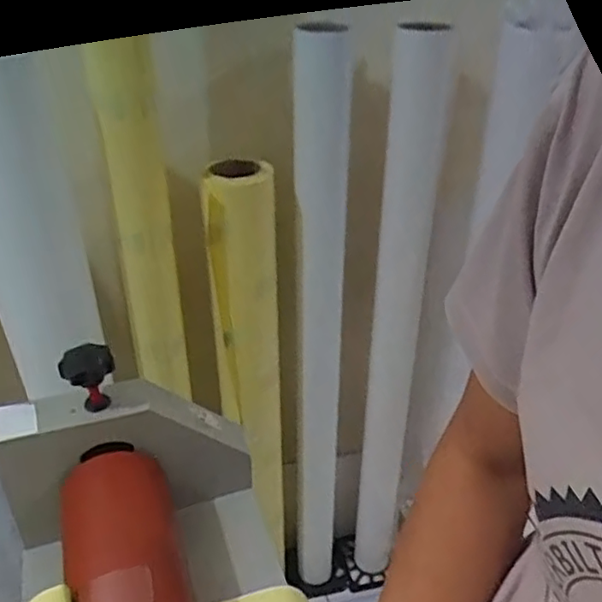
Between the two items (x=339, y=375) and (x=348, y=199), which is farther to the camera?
(x=339, y=375)

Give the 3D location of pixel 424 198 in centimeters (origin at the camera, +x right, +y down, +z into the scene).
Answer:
(21.5, -17.8, 109.1)

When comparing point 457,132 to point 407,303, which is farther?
point 407,303

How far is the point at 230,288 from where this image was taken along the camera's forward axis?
101.2 centimetres

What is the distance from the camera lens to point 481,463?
457mm

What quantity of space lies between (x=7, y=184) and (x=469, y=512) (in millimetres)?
612

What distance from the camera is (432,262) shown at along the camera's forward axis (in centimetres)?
121.4

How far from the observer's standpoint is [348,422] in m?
1.434

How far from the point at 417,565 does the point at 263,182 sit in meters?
0.652

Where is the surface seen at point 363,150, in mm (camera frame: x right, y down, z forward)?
(108, -259, 1076)

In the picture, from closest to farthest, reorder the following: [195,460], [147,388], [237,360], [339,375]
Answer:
[147,388] → [195,460] → [237,360] → [339,375]

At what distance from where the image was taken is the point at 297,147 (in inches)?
40.05

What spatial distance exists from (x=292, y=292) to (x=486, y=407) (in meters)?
0.717

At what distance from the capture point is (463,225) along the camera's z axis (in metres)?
1.222

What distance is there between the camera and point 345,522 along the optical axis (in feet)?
5.373

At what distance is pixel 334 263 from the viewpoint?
119.2cm

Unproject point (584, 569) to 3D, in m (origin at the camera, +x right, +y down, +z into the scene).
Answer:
(0.125, 0.119, 0.278)

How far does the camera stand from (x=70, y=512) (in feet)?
2.175

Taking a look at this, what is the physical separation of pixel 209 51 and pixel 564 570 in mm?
669

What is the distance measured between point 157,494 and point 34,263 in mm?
549

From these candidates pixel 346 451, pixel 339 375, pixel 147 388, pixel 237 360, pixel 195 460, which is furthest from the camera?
pixel 346 451

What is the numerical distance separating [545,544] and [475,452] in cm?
15.6

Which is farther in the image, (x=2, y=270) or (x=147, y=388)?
(x=2, y=270)
